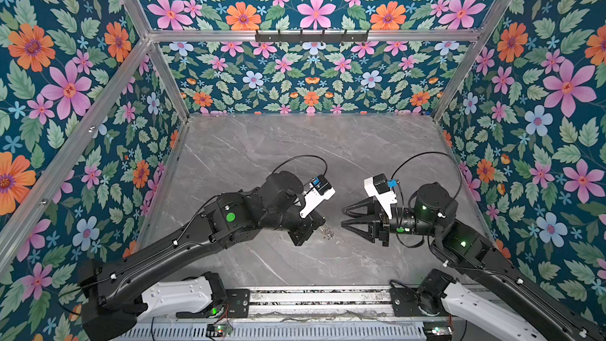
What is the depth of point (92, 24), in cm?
72.5
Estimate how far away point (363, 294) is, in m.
0.77
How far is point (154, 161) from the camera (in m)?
1.04
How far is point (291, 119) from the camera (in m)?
1.22
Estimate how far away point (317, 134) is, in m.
1.16
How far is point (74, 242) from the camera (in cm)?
67.5
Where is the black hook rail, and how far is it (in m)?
(323, 37), 0.933 m
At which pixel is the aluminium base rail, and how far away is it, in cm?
(361, 301), 76.8 cm
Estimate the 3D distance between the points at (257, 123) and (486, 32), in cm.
94.1
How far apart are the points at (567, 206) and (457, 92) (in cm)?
58.2
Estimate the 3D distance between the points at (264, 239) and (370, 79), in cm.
76.4
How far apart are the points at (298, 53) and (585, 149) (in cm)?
87.3
